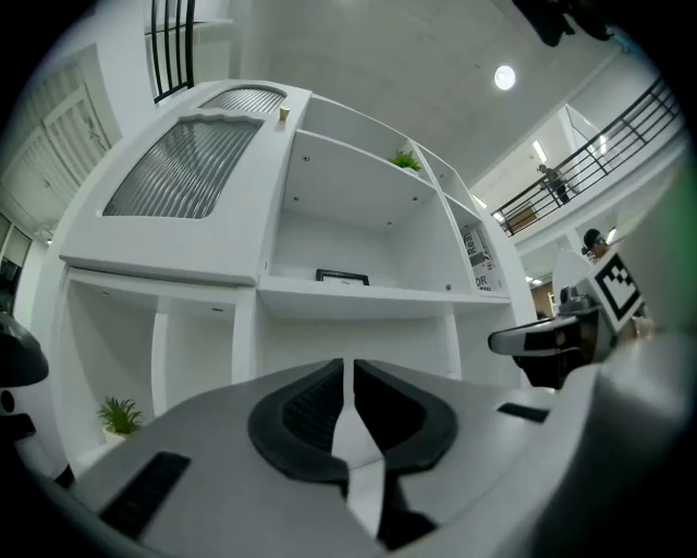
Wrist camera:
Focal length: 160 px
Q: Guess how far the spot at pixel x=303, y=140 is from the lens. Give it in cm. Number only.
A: 27.0
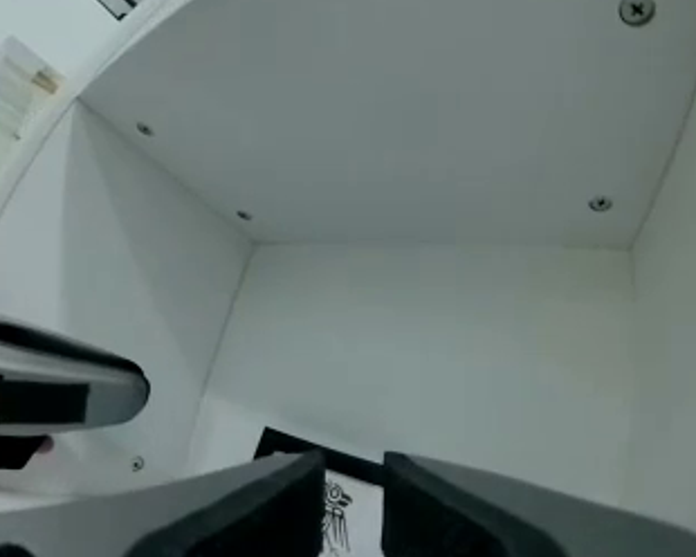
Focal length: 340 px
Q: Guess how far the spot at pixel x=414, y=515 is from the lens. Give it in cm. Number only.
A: 8.5
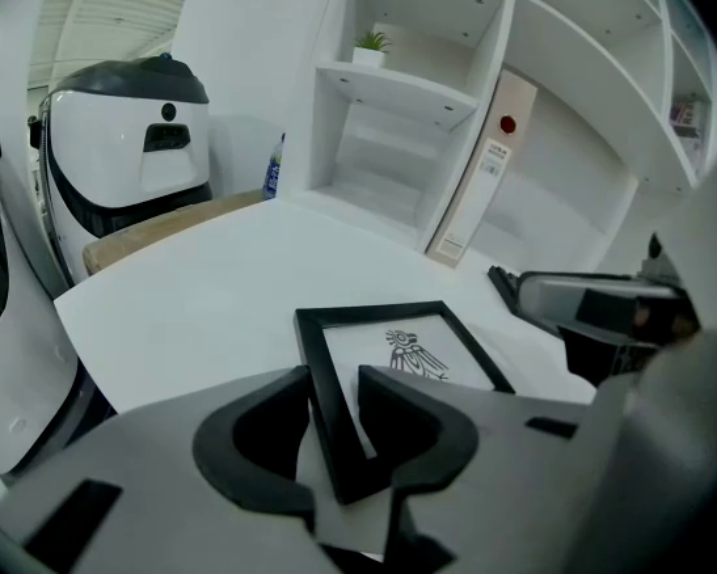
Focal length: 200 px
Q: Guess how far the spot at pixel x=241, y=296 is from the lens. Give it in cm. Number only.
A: 14.1
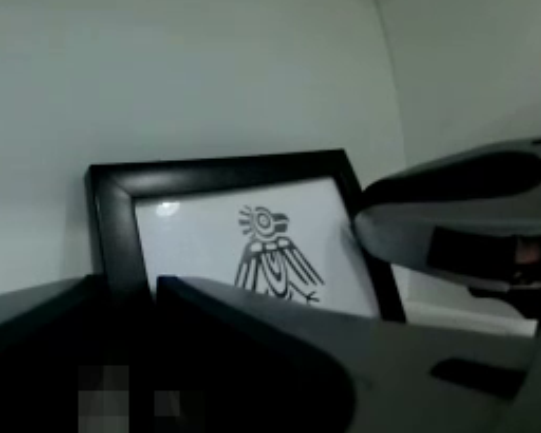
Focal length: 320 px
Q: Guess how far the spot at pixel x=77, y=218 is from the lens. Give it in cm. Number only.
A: 11.4
